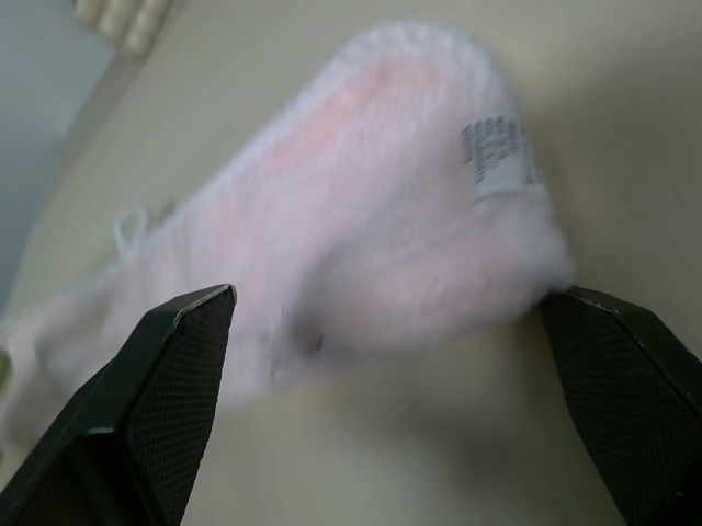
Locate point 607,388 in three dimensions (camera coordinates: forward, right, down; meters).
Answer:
(0.072, 0.044, 0.021)

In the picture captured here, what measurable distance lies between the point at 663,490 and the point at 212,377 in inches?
3.06

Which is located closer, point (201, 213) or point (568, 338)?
point (568, 338)

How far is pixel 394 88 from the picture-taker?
118 millimetres

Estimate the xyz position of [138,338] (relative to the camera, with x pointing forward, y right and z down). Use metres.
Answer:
(0.070, -0.033, 0.012)

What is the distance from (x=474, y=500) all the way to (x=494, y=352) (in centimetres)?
3.2

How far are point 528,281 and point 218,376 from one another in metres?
0.065

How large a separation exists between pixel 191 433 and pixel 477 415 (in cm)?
5.9

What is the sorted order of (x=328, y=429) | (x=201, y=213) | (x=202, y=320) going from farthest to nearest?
(x=201, y=213), (x=328, y=429), (x=202, y=320)

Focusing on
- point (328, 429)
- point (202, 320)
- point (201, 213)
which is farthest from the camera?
point (201, 213)

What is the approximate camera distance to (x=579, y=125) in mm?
93

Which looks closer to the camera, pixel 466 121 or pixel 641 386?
pixel 641 386

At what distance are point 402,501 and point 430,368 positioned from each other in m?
0.033

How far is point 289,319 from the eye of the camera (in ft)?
0.392

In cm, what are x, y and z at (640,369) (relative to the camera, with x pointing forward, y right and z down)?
(6.5, 4.4, 1.6)

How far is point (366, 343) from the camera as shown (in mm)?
103

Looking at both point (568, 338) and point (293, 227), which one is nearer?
point (568, 338)

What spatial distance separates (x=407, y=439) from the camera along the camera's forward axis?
0.103 meters

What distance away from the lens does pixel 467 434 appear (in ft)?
0.312

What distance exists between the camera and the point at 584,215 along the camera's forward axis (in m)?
0.087

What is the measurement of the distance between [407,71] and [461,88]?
0.021 metres

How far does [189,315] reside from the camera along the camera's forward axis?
3.04 inches

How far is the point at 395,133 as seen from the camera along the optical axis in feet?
0.371
